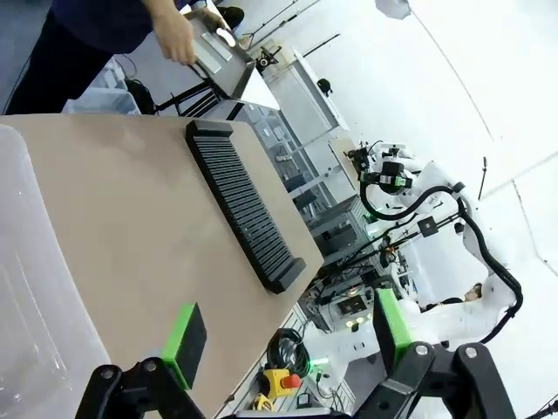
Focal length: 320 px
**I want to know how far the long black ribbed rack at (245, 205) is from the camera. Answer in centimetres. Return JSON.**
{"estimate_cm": 82.7}

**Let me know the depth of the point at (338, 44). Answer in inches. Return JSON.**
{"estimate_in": 158.9}

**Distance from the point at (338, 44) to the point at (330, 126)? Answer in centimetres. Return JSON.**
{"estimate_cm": 129.4}

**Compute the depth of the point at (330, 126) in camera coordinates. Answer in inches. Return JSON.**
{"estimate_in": 156.1}

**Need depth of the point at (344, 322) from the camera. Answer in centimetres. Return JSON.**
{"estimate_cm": 288.0}

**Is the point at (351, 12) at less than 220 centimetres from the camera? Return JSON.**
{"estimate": false}

